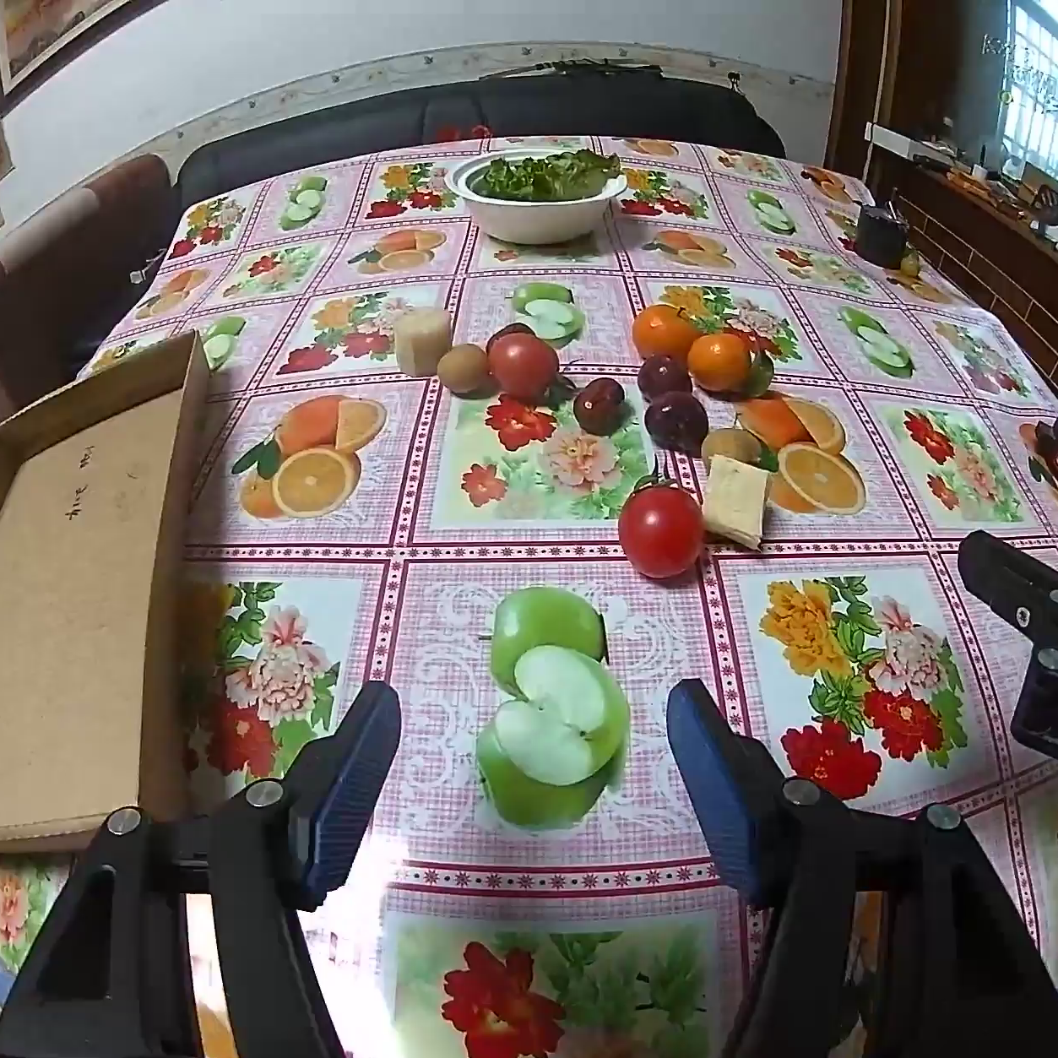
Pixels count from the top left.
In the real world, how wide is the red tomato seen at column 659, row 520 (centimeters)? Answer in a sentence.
The estimated width of the red tomato seen at column 659, row 520 is 3.1 cm.

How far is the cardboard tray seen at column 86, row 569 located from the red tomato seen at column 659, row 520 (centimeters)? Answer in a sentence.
In the real scene, the cardboard tray seen at column 86, row 569 and the red tomato seen at column 659, row 520 are separated by 27.4 cm, point to point.

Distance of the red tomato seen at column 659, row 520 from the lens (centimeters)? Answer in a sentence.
The red tomato seen at column 659, row 520 lies at roughly 17.7 cm from the camera.

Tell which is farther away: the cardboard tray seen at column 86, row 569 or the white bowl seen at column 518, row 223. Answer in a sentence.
Of the cardboard tray seen at column 86, row 569 and the white bowl seen at column 518, row 223, the camera is farther from the white bowl.

